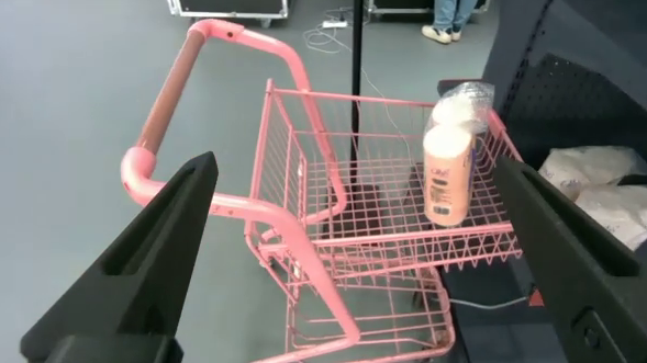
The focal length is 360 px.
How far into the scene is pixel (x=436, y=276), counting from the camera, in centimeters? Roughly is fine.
Pixel (x=436, y=276) sits about 109 centimeters away.
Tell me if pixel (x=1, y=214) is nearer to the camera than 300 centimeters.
yes
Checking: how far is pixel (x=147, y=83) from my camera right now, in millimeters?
2050 millimeters or so.
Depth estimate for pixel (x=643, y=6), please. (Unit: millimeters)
570 millimeters, roughly.
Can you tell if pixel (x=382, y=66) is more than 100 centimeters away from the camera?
yes
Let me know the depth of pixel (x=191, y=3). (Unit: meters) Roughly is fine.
It's about 2.35 meters away.
